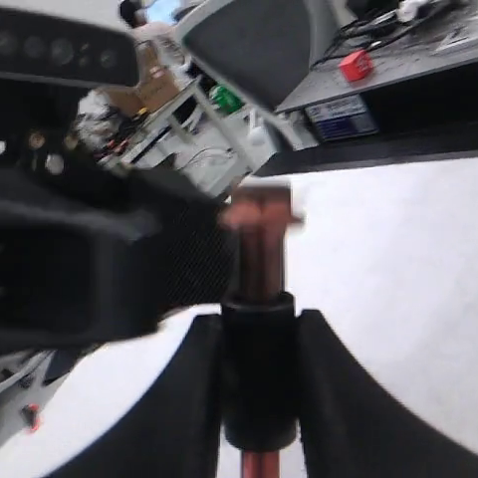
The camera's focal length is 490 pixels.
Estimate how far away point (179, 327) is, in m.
0.624
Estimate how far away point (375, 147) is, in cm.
67.9
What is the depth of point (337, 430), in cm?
8.4
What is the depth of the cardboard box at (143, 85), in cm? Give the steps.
Physical size ≈ 34.4 cm
Edge pixels: (121, 108), (164, 65)
Apparent size = √((164 - 121)² + (108 - 65)²) = 61 px
Depth = focal length · physical size / apparent size = 490 · 34.4 / 61 = 276.3 cm
